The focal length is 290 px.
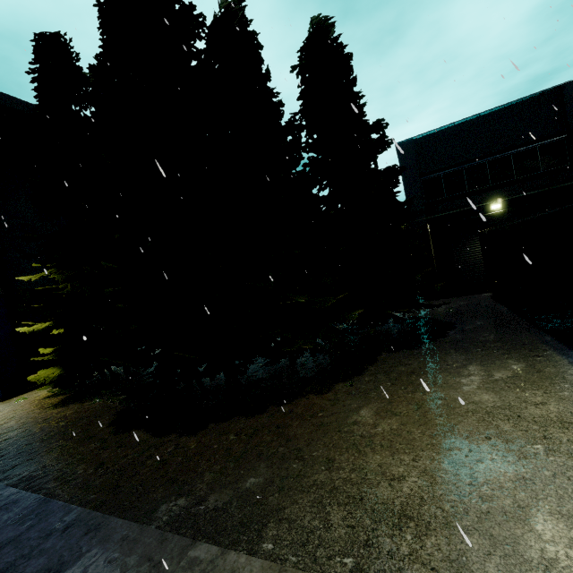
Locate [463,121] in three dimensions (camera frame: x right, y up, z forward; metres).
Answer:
(10.26, 9.59, 16.62)

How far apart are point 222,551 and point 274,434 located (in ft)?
8.78

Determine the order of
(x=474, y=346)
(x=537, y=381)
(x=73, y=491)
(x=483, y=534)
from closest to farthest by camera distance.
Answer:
(x=483, y=534) → (x=73, y=491) → (x=537, y=381) → (x=474, y=346)

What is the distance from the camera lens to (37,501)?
16.6ft

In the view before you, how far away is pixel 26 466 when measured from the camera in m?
6.77

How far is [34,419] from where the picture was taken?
10.2 m

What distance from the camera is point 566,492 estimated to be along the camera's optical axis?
11.3ft

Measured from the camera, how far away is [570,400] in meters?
5.20

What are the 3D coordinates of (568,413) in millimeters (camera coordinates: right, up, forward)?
(4795, -2150, 4863)

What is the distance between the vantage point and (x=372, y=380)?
7.80m

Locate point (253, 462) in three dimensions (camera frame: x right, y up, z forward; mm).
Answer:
(-596, -3207, 5223)

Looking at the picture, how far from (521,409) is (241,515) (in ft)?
16.9

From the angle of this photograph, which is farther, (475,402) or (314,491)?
(475,402)

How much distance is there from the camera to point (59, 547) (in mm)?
3941

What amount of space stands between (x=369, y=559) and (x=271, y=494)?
5.49ft

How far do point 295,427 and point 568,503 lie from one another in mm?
4214

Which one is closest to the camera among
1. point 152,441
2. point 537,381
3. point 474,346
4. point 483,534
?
point 483,534

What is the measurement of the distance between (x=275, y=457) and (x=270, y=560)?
1923 mm

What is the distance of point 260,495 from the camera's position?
14.4ft

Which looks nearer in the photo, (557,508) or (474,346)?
(557,508)

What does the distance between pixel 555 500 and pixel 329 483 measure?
2.75m

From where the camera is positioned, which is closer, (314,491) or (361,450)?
(314,491)

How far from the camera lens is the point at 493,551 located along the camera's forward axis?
9.71ft
